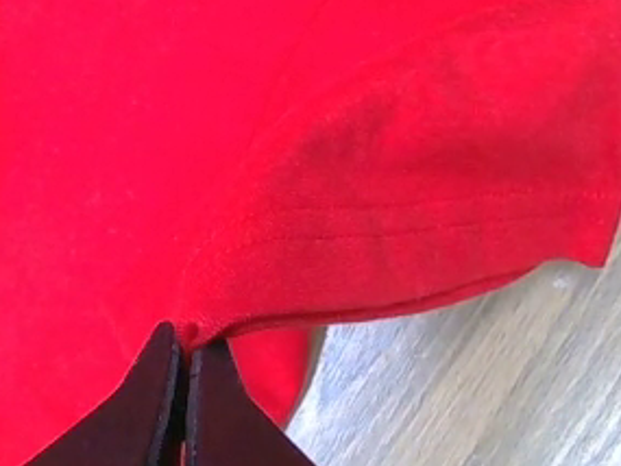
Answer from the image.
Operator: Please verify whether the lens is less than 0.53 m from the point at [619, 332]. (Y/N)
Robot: Y
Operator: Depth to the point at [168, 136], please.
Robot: About 0.270 m
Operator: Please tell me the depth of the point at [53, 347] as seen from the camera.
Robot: About 0.283 m
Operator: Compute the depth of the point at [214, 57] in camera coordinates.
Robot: About 0.264 m
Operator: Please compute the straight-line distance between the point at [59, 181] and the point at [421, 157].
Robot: About 0.128 m
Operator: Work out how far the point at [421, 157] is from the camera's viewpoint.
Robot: About 0.214 m
